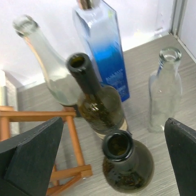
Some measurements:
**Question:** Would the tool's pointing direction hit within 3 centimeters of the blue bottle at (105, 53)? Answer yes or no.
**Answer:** no

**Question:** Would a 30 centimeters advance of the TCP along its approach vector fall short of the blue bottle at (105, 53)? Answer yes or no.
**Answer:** no

